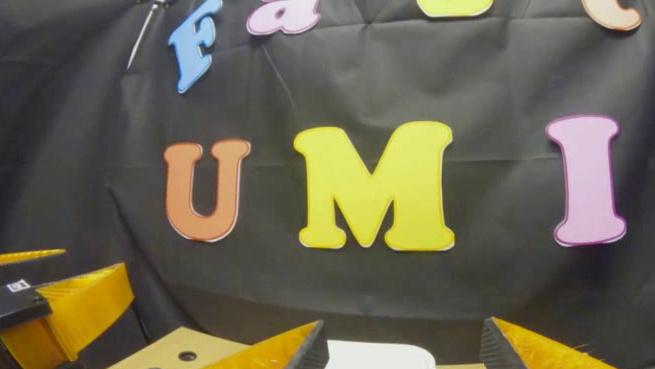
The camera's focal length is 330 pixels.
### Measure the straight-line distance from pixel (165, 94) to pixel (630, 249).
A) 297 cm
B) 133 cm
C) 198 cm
B

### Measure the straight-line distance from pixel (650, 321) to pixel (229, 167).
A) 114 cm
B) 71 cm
A

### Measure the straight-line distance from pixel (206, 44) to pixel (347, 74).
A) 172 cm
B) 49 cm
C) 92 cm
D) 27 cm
B

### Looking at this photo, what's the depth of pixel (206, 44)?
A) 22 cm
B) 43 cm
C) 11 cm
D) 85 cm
D

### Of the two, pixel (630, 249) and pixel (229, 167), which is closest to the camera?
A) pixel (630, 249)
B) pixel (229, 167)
A

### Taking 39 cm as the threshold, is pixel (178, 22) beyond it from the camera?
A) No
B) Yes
B

